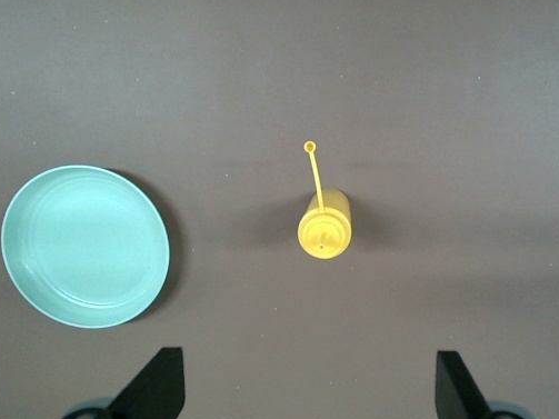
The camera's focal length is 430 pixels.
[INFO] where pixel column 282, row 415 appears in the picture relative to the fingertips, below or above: below
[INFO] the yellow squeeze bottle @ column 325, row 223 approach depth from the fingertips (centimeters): 21
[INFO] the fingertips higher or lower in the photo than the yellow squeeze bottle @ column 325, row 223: lower
